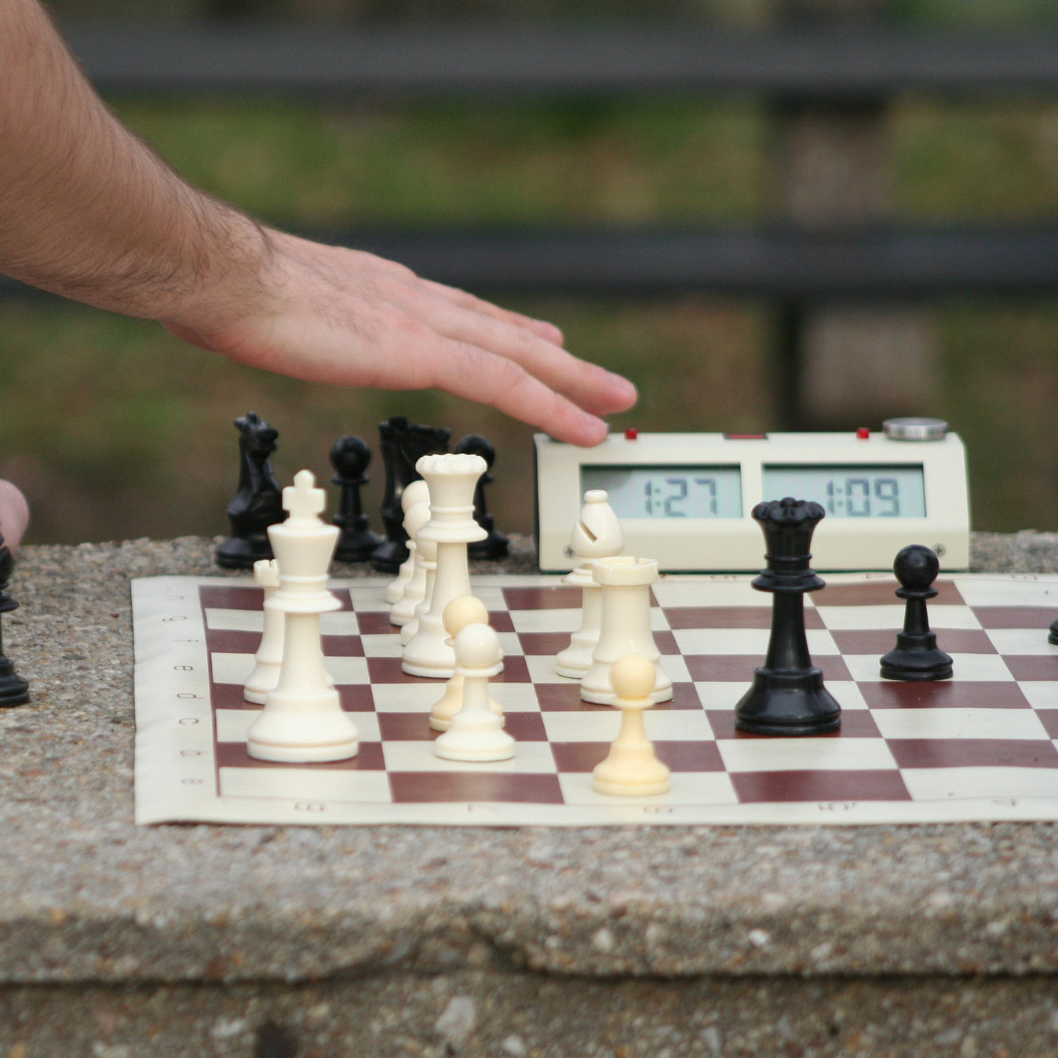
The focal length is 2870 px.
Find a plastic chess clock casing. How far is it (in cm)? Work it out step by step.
Location: (757, 468)
Opposite edges: (538, 497), (965, 494)
Size in pixels = √((965 - 538)² + (497 - 494)²) = 427 px
Physical size ≈ 17.0 cm
Distance = focal length · physical size / size in pixels = 2870 · 17.0 / 427 = 114.3 cm
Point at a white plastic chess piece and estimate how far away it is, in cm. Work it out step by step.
Location: (303, 666)
Opposite edges: (300, 763), (303, 470)
Size in pixels = √((303 - 300)² + (763 - 470)²) = 293 px
Physical size ≈ 9.3 cm
Distance = focal length · physical size / size in pixels = 2870 · 9.3 / 293 = 91.1 cm
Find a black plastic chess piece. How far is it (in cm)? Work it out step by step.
Location: (786, 640)
Opposite edges: (788, 499), (788, 734)
Size in pixels = 734 - 499 = 235 px
Physical size ≈ 7.7 cm
Distance = focal length · physical size / size in pixels = 2870 · 7.7 / 235 = 94.0 cm
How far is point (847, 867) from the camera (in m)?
0.833
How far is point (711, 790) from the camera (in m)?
0.885
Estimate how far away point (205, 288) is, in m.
1.021
